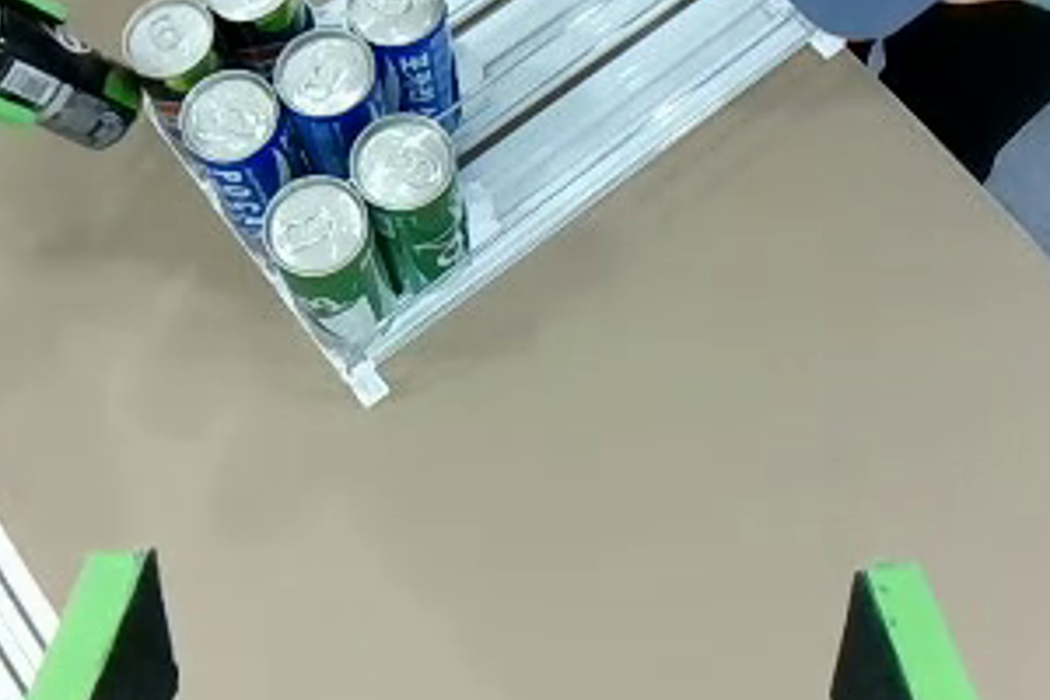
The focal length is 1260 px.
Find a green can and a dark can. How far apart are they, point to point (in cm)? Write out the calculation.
Green can: at (404, 155), depth: about 61.2 cm
Dark can: at (327, 68), depth: about 63.3 cm
Gap across the image: about 6.1 cm
Depth gap = 63.3 - 61.2 = 2.1 cm
Total distance = sqrt(gap across the image^2 + depth gap^2) = sqrt(6.1^2 + 2.1^2) = 6.5 cm
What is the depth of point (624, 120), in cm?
76.4
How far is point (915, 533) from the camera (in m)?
0.670
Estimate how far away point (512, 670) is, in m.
0.657
